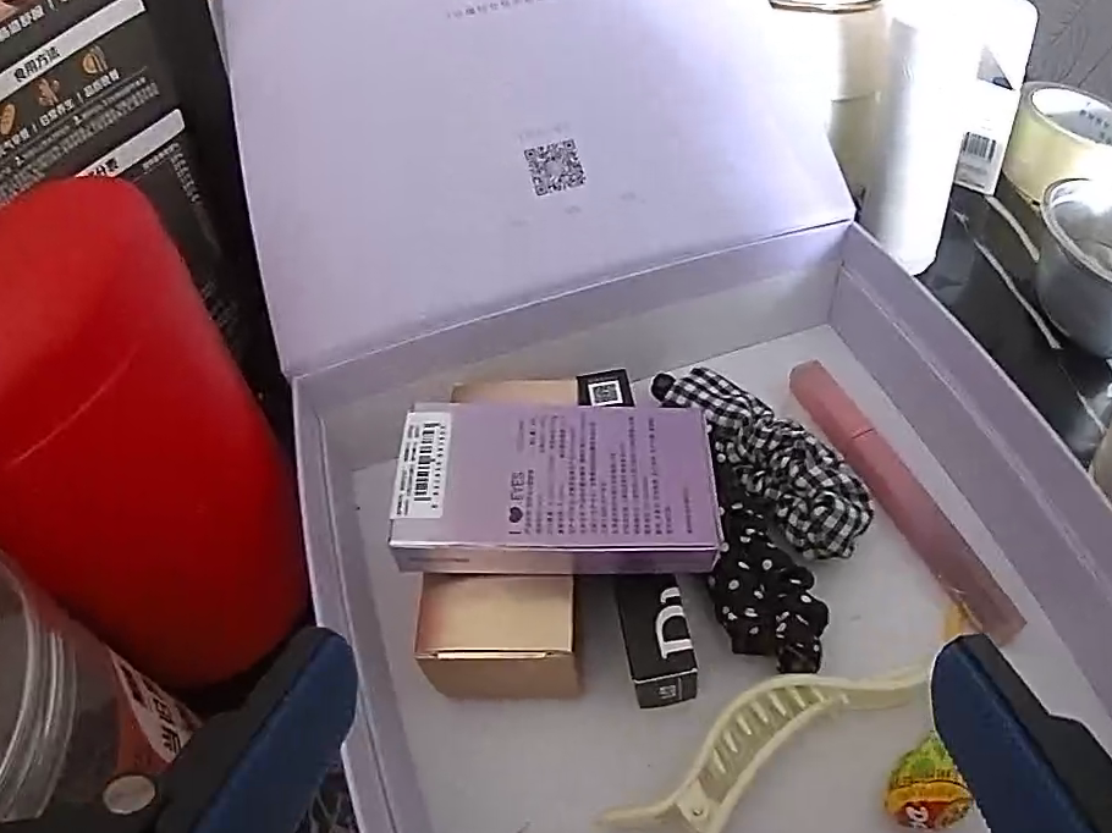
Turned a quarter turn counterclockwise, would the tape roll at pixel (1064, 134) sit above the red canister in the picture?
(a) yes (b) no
a
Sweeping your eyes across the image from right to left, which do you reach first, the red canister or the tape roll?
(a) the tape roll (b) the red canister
a
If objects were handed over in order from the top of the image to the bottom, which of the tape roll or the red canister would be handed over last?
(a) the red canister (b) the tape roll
a
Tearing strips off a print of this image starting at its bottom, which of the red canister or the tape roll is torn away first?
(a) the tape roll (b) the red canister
b
